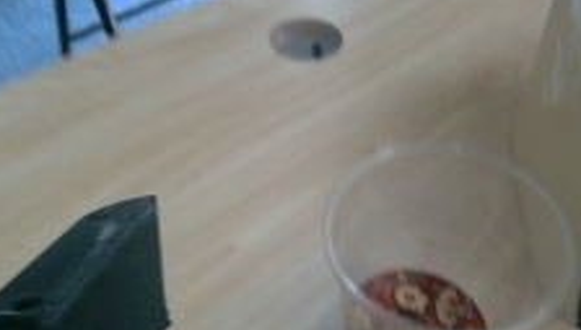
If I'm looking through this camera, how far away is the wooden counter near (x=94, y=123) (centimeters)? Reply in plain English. The range from the camera to the wooden counter near (x=94, y=123) is 33.5 centimeters.
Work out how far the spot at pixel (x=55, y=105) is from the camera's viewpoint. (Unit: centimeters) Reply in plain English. The spot at pixel (x=55, y=105) appears at a camera distance of 34.7 centimeters.
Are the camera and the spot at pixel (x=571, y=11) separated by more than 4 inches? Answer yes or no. Yes
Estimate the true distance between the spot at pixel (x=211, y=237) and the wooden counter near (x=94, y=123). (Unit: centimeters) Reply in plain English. A string stretched from the spot at pixel (x=211, y=237) to the wooden counter near (x=94, y=123) would measure 11.2 centimeters.
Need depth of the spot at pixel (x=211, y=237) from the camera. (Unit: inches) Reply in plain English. In this image, the depth of the spot at pixel (x=211, y=237) is roughly 10.9 inches.
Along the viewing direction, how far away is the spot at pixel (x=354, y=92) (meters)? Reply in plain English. Measured from the camera, the spot at pixel (x=354, y=92) is 0.349 meters away.
